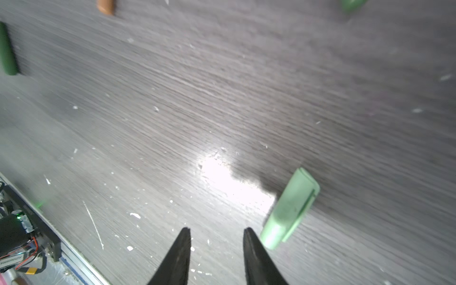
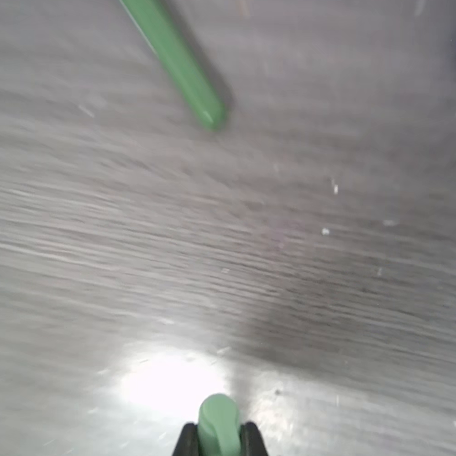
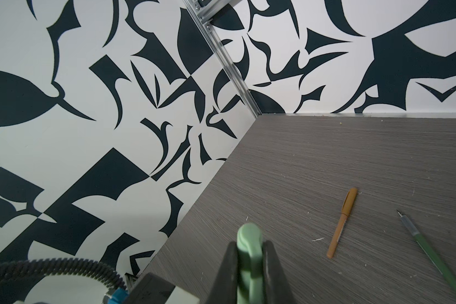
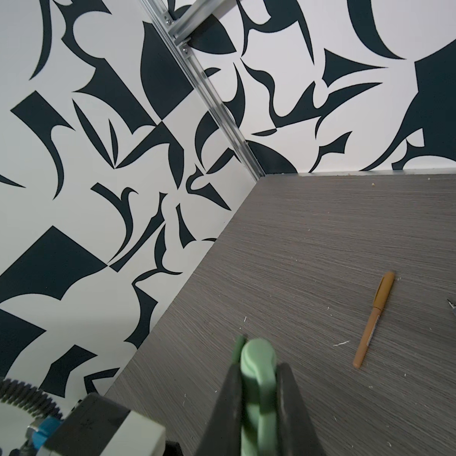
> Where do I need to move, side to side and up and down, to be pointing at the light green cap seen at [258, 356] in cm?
right 0.1 centimeters; up 1.4 centimeters
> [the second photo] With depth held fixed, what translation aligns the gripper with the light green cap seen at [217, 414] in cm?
right 0.0 centimeters; up 1.4 centimeters
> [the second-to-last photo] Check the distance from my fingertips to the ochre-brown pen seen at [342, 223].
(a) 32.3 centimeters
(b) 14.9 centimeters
a
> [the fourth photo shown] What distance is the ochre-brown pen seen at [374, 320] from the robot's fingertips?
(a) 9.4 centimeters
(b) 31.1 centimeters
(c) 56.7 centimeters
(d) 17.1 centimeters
b
